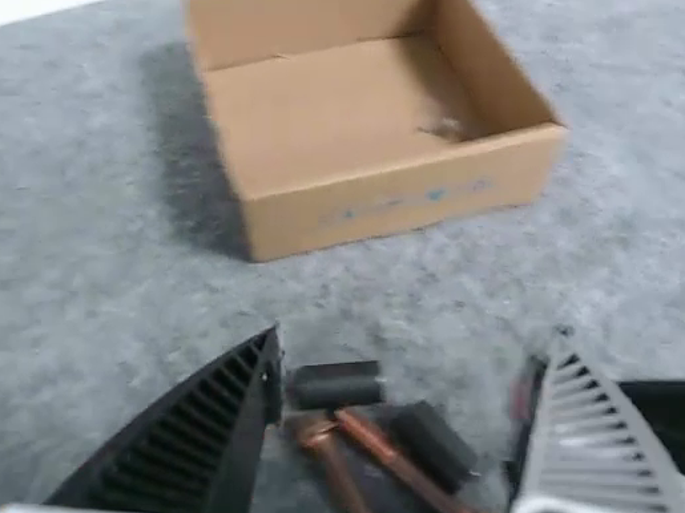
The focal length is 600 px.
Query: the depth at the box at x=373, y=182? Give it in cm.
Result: About 26.7 centimetres from the camera.
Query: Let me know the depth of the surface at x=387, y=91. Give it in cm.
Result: Estimated at 36.4 centimetres.
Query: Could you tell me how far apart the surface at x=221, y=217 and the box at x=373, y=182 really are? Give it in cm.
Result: 8.8 centimetres
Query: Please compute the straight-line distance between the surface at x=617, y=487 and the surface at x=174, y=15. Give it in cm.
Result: The distance is about 40.0 centimetres.
